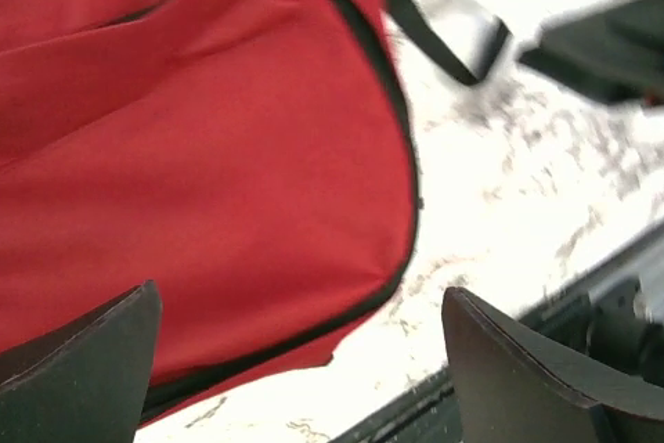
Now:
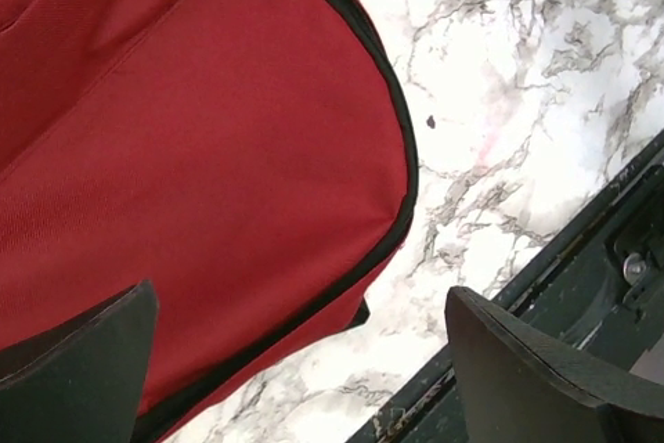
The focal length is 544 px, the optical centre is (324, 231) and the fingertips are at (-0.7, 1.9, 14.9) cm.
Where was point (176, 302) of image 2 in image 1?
[187, 299]
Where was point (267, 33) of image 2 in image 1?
[321, 88]
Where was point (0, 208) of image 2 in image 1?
[53, 169]
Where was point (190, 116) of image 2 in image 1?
[238, 138]
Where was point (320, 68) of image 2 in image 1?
[357, 130]
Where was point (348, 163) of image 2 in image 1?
[362, 218]
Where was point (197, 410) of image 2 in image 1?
[173, 410]
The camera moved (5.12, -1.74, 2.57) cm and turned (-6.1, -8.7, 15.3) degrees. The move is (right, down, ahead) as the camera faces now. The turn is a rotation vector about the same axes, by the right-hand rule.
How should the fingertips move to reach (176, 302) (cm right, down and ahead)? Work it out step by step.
In image 1: (187, 299)
Lens distortion: small
With the camera's turn undone = (187, 299) rotated by (6.1, 8.7, -15.3) degrees = (287, 262)
Disparity in x = 287 - 176 = 111 px
Pixels from centre = 287 - 324 = -37 px
Depth = (focal length × move right - pixels from centre × move ahead) / disparity = (544 × 5.12 - (-37) × 2.57) / 111 = (2785.28 - (-95.09)) / 111 = 2880.37 / 111 = 25.9 cm
Right of the camera = (x - centre x) × depth / focal length = (176 - 324) × 25.9 / 544 = -7.0 cm
Down from the camera = (y - centre y) × depth / focal length = (302 - 231) × 25.9 / 544 = 3.4 cm
From the fingertips = (right, down, depth) - fingertips = (-7.0, 3.4, 25.9) - (-0.7, 1.9, 14.9) = (-6.3, 1.5, 11.0) cm
If I closed now, would that point be between the fingertips? no
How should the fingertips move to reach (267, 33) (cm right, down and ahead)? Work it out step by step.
In image 1: (321, 88)
Lens distortion: small
With the camera's turn undone = (321, 88) rotated by (6.1, 8.7, -15.3) degrees = (357, 19)
Disparity in x = 357 - 267 = 90 px
Pixels from centre = 357 - 324 = 33 px
Depth = (focal length × move right - pixels from centre × move ahead) / disparity = (544 × 5.12 - 33 × 2.57) / 90 = (2785.28 - 84.81) / 90 = 2700.47 / 90 = 30.0 cm
Right of the camera = (x - centre x) × depth / focal length = (267 - 324) × 30.0 / 544 = -3.1 cm
Down from the camera = (y - centre y) × depth / focal length = (33 - 231) × 30.0 / 544 = -10.9 cm
From the fingertips = (right, down, depth) - fingertips = (-3.1, -10.9, 30.0) - (-0.7, 1.9, 14.9) = (-2.4, -12.8, 15.1) cm
If I closed now, would that point be between the fingertips? no
